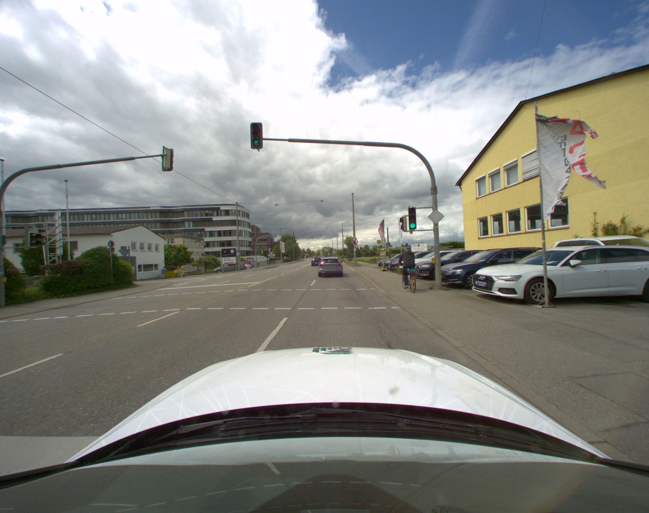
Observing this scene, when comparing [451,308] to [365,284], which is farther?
[365,284]

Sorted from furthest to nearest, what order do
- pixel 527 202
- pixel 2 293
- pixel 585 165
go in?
pixel 527 202, pixel 2 293, pixel 585 165

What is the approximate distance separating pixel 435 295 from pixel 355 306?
2755mm

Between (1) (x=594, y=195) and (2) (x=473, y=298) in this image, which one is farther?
(1) (x=594, y=195)

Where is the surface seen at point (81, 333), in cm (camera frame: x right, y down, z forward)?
(-551, 171, 540)

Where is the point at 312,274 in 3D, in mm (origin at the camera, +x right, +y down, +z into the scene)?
(-1436, 1677, 21483)

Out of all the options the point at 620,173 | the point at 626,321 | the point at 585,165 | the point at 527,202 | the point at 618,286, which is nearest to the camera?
the point at 626,321

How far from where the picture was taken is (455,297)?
24.4 feet

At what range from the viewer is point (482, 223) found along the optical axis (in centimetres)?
2057

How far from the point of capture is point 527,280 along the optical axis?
6.18 metres

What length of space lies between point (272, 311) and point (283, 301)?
5.27 ft

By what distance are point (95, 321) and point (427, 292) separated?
10198 mm

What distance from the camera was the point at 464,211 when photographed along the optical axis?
22.5 metres

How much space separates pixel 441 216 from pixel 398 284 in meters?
3.72

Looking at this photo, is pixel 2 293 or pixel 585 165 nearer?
pixel 585 165

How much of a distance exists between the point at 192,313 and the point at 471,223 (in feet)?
74.1

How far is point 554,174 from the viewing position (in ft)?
19.0

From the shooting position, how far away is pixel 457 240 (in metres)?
42.3

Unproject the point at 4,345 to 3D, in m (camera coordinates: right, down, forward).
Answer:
(-6.48, 1.78, 4.85)

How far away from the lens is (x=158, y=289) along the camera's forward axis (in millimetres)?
15854

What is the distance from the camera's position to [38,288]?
12016 millimetres

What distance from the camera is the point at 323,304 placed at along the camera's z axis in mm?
7753

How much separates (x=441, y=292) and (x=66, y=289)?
17.7m
